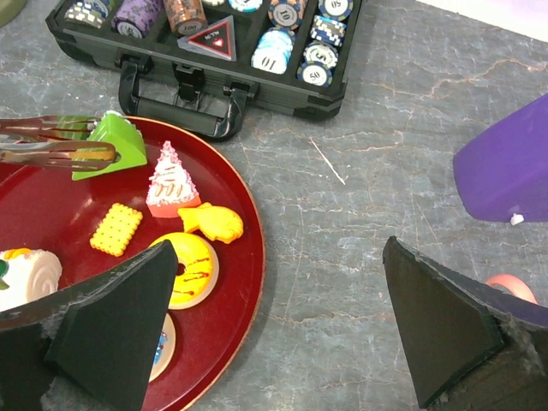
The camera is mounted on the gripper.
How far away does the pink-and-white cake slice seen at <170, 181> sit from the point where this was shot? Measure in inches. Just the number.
13.6
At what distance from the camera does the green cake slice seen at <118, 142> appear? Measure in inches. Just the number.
13.3
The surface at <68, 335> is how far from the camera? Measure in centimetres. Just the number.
7.5
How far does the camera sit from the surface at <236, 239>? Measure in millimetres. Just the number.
362
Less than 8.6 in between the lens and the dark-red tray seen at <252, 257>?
No.
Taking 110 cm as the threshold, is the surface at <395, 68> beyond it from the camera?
No.
